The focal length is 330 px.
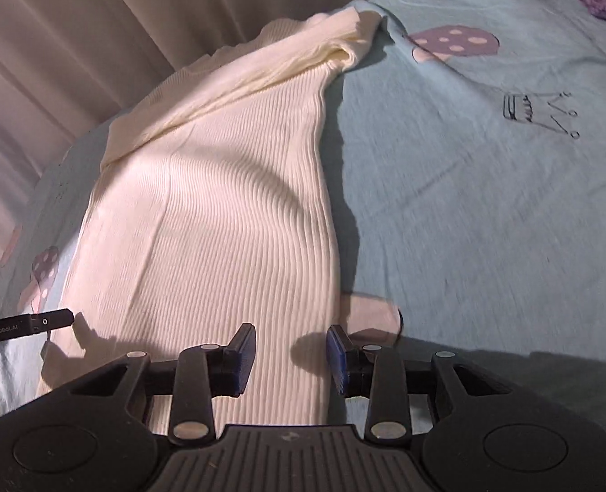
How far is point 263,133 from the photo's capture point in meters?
0.303

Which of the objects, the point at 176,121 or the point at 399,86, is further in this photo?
the point at 176,121

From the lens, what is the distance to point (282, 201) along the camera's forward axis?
0.235 metres

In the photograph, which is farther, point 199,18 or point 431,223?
point 199,18

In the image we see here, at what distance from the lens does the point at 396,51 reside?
0.982 feet

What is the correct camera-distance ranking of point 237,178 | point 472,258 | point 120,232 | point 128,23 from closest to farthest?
1. point 472,258
2. point 237,178
3. point 120,232
4. point 128,23

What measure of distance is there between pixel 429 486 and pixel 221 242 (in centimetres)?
22.7

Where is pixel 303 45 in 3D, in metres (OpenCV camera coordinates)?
(0.003, -0.239, 0.354)

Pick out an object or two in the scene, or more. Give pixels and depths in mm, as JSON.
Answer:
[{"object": "bedsheet", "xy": [487, 219], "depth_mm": 179}, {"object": "crown doodle", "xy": [542, 113], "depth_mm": 188}]

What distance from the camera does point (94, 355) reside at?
248mm

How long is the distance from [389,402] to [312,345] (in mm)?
114

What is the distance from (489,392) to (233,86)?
1.323 ft

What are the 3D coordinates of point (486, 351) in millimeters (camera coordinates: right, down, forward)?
(92, 51, 146)

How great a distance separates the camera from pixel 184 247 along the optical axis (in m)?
0.267

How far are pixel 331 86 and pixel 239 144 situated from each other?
0.106m

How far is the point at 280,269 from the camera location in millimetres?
215

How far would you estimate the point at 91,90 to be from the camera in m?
0.585

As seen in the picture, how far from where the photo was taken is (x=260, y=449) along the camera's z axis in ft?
0.168
